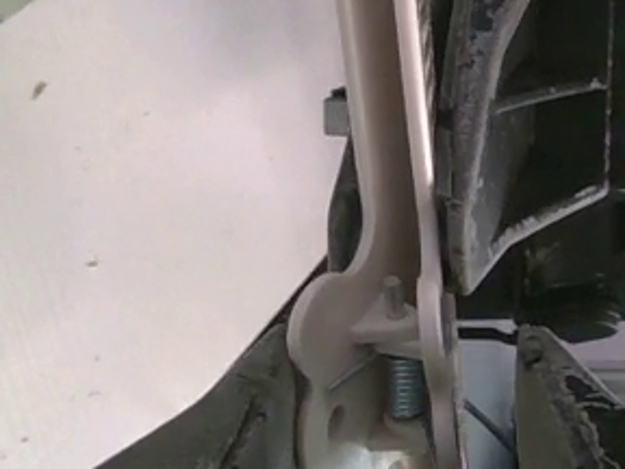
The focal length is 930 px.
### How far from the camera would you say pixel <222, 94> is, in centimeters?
Approximately 36.3 cm.

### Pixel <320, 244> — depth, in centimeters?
44.8 cm, roughly.

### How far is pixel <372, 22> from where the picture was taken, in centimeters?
It's roughly 11.9 cm from the lens.

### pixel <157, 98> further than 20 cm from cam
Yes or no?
Yes

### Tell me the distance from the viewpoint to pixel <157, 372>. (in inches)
12.3 in from the camera.

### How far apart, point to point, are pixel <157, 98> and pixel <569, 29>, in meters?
About 0.168 m.

